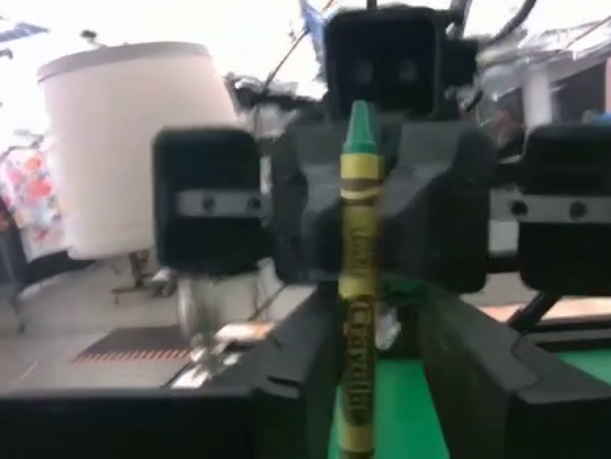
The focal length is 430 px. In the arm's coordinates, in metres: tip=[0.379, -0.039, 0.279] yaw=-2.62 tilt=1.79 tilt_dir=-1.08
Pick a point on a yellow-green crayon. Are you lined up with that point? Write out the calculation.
Yellow-green crayon: at (359, 155)
Where the gripper would land if it went straight down: (381, 300)
Gap right in the image ≈ -0.002 m
Gap up in the image ≈ -0.009 m (measured in the arm's xy plane; from this camera angle, the point appears above the landing spot)
Image right, in the arm's axes = (cos(yaw), sin(yaw)) = (cos(-2.62), sin(-2.62)) = (-0.867, -0.498)
Image up, in the arm's axes = (-sin(yaw), cos(yaw)) = (0.498, -0.867)
Move = gap right * image right + gap up * image up = -0.002 * (-0.867, -0.498) + (-0.009) * (0.498, -0.867) = (-0.003, 0.009) m
New position = tip + move = (0.379, -0.039) + (-0.003, 0.009) = (0.376, -0.030) m
Length of the move = sqrt((-0.003)^2 + 0.009^2) = 0.009 m
Lined up (within 0.02 m)? 0.009 < 0.02, so yes
